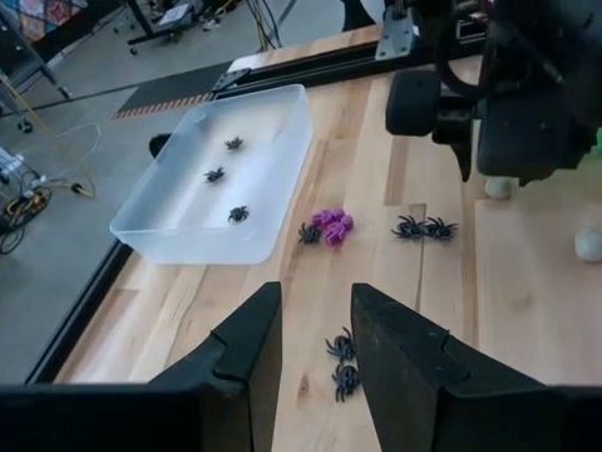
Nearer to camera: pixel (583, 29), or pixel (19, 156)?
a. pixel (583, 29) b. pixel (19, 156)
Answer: a
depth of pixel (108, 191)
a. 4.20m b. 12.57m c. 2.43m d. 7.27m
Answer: c
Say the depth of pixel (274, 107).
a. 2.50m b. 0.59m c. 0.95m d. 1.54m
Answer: b
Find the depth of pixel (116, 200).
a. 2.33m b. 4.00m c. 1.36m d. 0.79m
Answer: a
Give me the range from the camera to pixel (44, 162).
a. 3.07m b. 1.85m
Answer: a
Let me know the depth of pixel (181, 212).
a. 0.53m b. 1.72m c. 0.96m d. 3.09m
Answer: a
